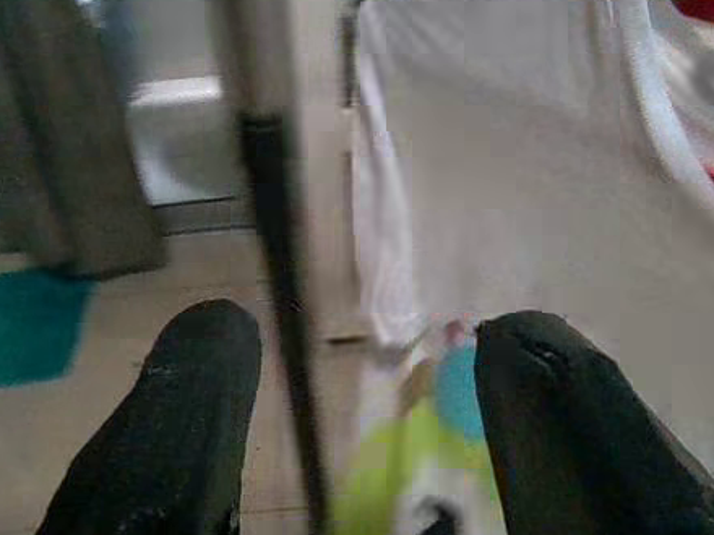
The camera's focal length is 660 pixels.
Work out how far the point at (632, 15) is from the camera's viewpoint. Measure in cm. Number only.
37.9

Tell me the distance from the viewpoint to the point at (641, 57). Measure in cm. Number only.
38.2

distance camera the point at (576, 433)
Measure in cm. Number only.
7.3

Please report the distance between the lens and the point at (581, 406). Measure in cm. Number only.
7.2

